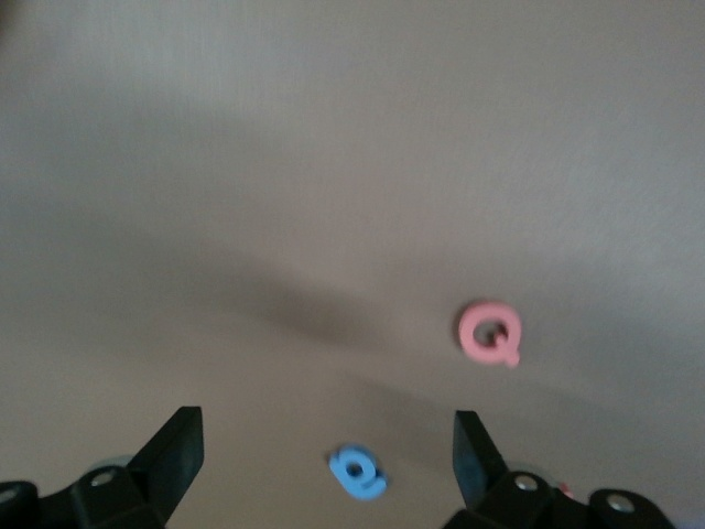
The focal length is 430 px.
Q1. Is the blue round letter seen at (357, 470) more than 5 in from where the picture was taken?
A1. Yes.

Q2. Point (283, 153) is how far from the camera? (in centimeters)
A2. 21.8 cm.

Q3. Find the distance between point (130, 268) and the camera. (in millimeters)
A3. 236 mm.

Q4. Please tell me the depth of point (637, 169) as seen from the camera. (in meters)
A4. 0.210 m.

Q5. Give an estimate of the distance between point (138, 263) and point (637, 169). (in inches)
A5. 10.5 in.

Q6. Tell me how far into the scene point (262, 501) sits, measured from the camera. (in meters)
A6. 0.266 m.

